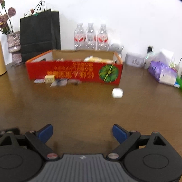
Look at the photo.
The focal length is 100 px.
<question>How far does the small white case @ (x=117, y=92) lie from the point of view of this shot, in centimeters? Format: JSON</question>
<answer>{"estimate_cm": 27.0}</answer>
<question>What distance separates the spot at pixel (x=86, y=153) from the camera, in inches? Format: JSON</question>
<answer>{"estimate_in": 5.4}</answer>
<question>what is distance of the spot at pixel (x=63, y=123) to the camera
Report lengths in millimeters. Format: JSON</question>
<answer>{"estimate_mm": 185}</answer>
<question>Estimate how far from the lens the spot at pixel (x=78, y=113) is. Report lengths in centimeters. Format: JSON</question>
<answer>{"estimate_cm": 21.1}</answer>
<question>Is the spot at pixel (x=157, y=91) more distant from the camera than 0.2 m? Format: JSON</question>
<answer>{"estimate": true}</answer>
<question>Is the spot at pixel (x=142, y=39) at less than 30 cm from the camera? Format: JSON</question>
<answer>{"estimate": false}</answer>
